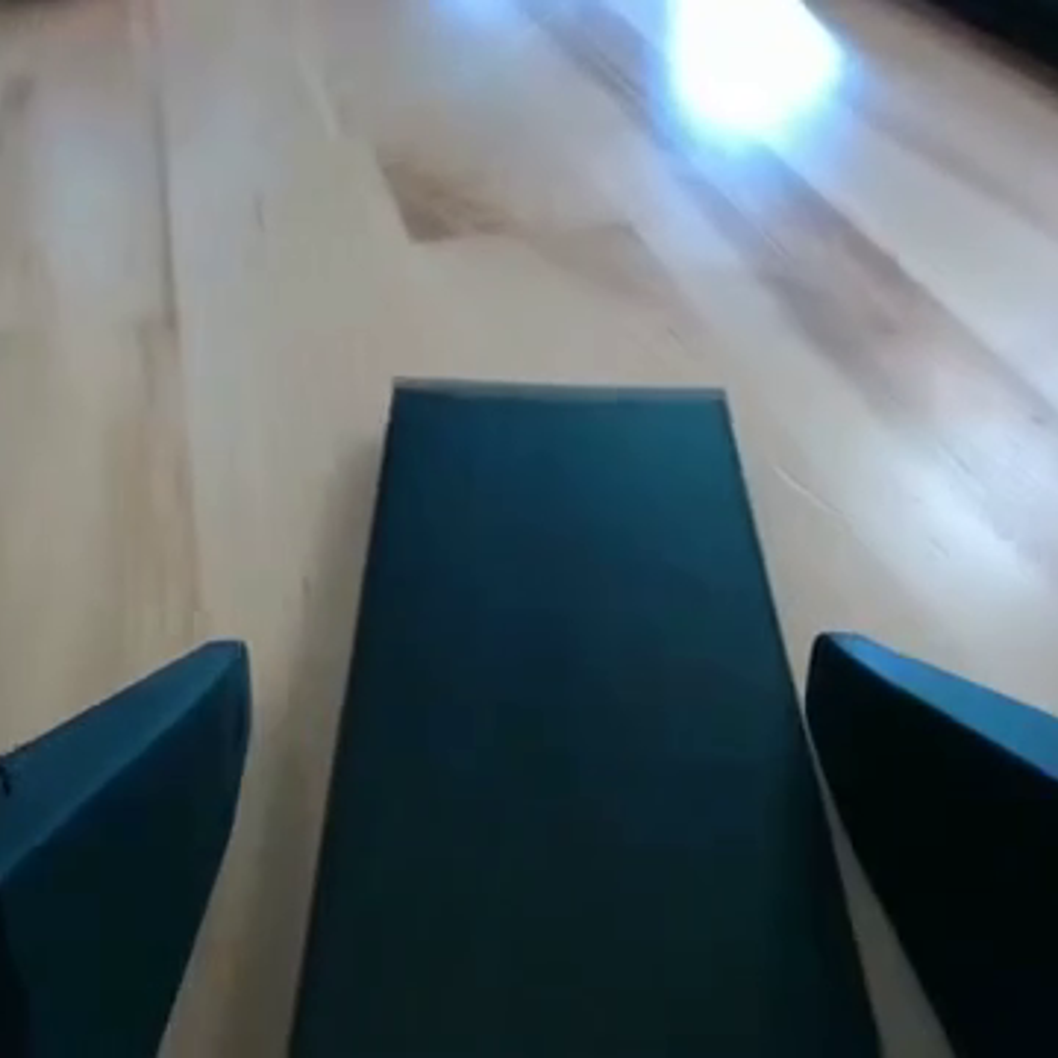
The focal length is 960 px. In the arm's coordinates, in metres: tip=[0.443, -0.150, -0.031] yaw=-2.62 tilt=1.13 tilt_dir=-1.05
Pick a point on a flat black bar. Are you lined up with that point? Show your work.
Flat black bar: pixel (562, 589)
Going straight down, the gripper lands at: (566, 693)
Offset right in the picture ≈ 0.000 m
Offset up in the picture ≈ 0.007 m
Picture right, in the arm's axes = (cos(yaw), sin(yaw)) = (cos(-2.62), sin(-2.62)) = (-0.867, -0.498)
Picture up, in the arm's axes = (-sin(yaw), cos(yaw)) = (0.498, -0.867)
Move = offset right × picture right + offset up × picture up = 0.000 × (-0.867, -0.498) + 0.007 × (0.498, -0.867) = (0.003, -0.006) m
Goal = tip + move = (0.443, -0.150) + (0.003, -0.006) = (0.446, -0.156) m
Distance to move = √(0.003² + (-0.006)²) = 0.007 m
Lined up (within 0.02 m)? 0.007 < 0.02, so yes
